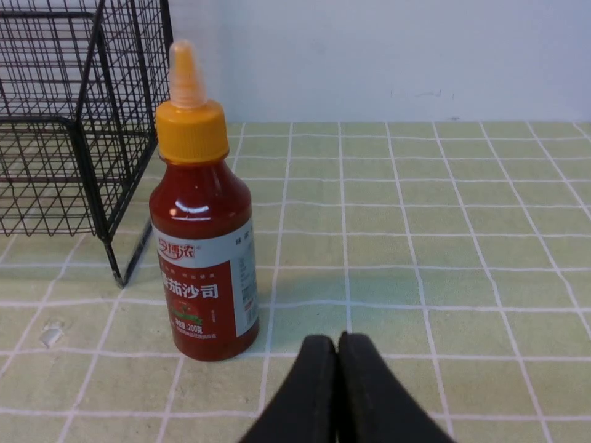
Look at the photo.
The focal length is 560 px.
Input: Is the spot at pixel (389, 306) or the spot at pixel (349, 72) the nearer one? Reply in plain English.
Output: Looking at the spot at pixel (389, 306) and the spot at pixel (349, 72), what sits nearer the lens is the spot at pixel (389, 306).
Input: Identify the one closer to the camera: the spot at pixel (337, 202) or the spot at pixel (388, 127). Reply in plain English.
Output: Weighing the spot at pixel (337, 202) against the spot at pixel (388, 127) for camera distance, the nearer is the spot at pixel (337, 202).
Input: The spot at pixel (361, 159) — depth? No need to be exact. Reply in plain English.
Output: Measured from the camera, the spot at pixel (361, 159) is 512 mm away.
